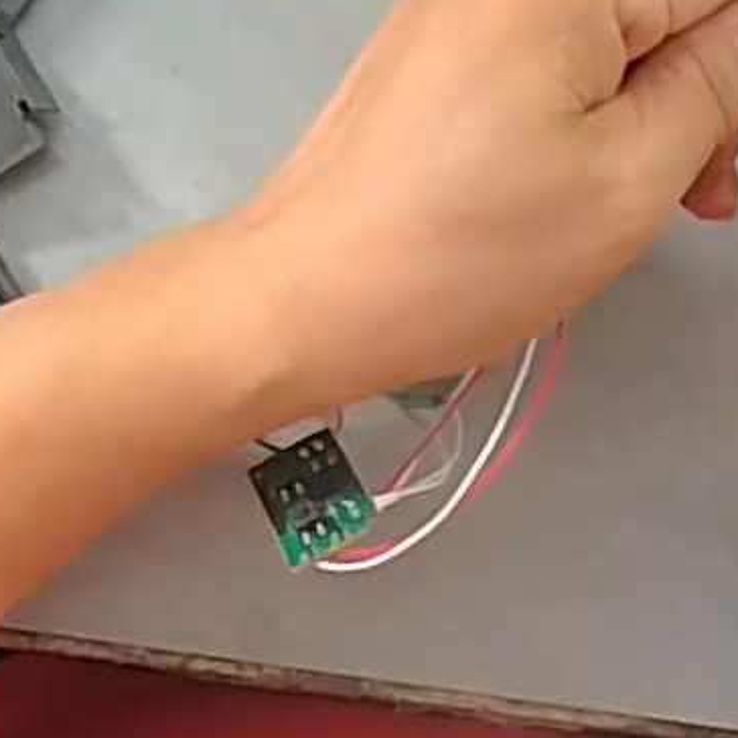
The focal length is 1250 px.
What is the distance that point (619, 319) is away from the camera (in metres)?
0.305

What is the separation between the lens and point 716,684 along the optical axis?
0.313m

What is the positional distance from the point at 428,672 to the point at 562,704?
3.3 centimetres

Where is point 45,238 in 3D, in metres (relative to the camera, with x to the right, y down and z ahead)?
(-0.076, -0.031, 0.288)

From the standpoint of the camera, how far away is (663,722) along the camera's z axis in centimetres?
31.6

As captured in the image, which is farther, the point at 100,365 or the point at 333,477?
the point at 333,477

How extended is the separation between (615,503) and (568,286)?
110mm

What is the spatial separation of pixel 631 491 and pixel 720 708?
0.181ft

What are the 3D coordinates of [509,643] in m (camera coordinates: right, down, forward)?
(0.033, 0.065, 0.308)

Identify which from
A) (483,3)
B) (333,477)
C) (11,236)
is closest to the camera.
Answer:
(483,3)

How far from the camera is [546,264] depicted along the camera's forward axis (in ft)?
0.690

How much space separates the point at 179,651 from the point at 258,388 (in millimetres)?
108

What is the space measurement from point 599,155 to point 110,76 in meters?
0.137

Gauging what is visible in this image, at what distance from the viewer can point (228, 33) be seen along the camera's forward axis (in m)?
0.294

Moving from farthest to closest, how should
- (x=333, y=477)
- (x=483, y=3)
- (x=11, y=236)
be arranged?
(x=11, y=236) → (x=333, y=477) → (x=483, y=3)

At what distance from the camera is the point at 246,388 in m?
0.213

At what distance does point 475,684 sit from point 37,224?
151 millimetres

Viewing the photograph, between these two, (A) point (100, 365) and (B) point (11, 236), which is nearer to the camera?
(A) point (100, 365)

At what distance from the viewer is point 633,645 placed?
31.0 cm

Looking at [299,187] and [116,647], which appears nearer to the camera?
[299,187]

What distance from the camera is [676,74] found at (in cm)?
22.0

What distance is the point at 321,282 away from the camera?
0.208m

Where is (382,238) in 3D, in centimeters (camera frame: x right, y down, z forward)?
(0.2, -2.2, 20.7)
